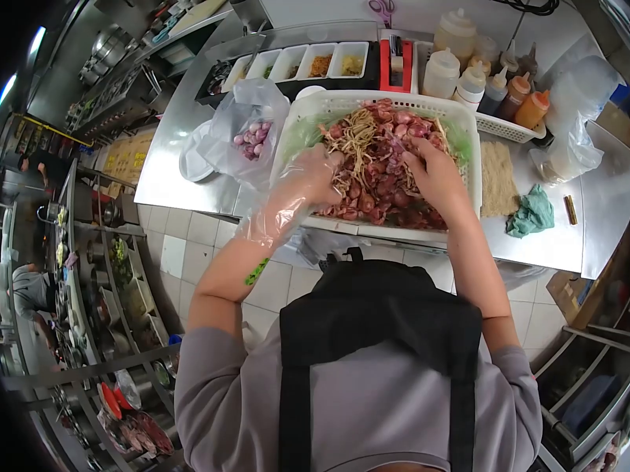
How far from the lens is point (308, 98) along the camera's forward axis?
1.359ft

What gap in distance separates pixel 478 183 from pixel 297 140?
30.8 cm

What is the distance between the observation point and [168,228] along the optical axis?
66.55 inches

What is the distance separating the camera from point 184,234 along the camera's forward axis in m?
1.638

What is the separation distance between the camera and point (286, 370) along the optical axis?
0.680ft

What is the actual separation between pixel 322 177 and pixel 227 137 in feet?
1.007

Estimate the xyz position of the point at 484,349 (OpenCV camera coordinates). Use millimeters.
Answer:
(191, 132, 205)

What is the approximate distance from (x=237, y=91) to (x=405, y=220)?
371mm

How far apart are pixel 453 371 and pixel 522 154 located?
1.683 feet

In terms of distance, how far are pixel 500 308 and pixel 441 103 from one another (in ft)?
1.226

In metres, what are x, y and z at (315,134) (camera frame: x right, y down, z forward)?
(-0.003, -0.191, 0.427)

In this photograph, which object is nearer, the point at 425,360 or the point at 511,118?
the point at 425,360

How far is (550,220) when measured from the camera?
1.032 feet

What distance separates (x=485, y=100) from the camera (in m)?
0.336

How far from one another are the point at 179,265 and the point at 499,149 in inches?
75.64

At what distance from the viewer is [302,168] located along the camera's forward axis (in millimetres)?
347

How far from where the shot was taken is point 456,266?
0.956ft

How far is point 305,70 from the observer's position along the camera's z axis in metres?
0.473

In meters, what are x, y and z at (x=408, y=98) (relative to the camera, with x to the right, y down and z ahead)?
(0.167, -0.262, 0.377)
